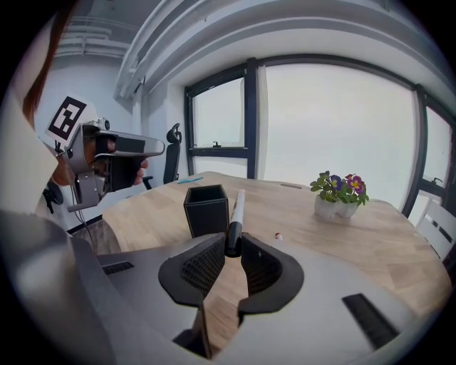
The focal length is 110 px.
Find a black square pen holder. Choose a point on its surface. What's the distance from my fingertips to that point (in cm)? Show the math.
Where the fingertips would meet: at (226, 231), depth ~ 10.7 cm
Black square pen holder: at (204, 203), depth ~ 19.6 cm
Ahead = object depth - fingertip depth = 19.6 - 10.7 = 8.9 cm
Right of the fingertips ~ -4.6 cm
Down from the fingertips ~ -1.1 cm
Total distance = sqrt(ahead**2 + right**2 + down**2) = sqrt(8.9**2 + (-4.6)**2 + (-1.1)**2) = 10.1 cm
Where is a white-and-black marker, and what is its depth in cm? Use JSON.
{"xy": [235, 231], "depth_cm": 11.1}
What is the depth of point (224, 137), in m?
1.117
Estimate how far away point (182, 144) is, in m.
1.271
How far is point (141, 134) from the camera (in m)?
1.308
